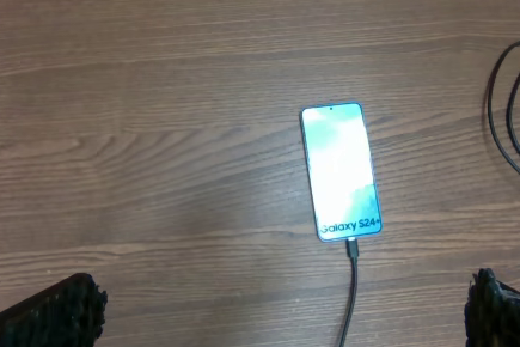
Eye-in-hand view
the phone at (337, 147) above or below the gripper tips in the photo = Above
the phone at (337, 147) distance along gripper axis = 34.9 centimeters
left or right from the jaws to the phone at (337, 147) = Right
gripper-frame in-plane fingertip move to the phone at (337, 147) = Right by 5.7 centimeters; down by 11.9 centimeters
